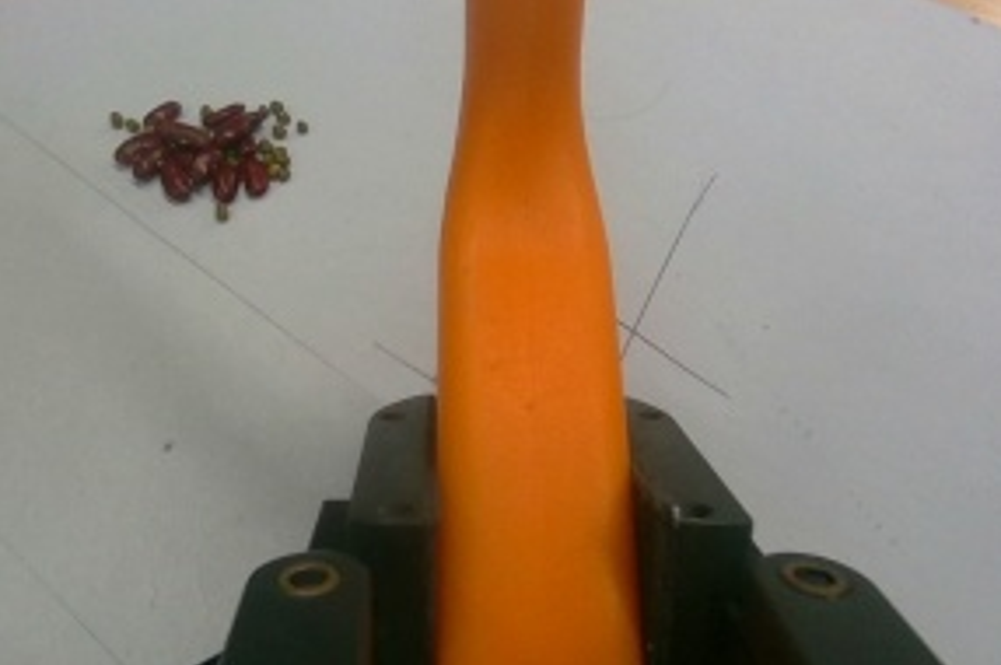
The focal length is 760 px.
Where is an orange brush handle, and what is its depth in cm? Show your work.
Location: (523, 348)
Edge pixels: (437, 419), (626, 414)
Size in the image = sqrt((626 - 437)**2 + (419 - 414)**2) = 189 px
True size ~ 2.2 cm
Depth = focal length * true size / size in the image = 760 * 2.2 / 189 = 8.8 cm
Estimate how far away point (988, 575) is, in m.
0.195
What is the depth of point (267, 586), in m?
0.070
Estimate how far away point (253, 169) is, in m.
0.252
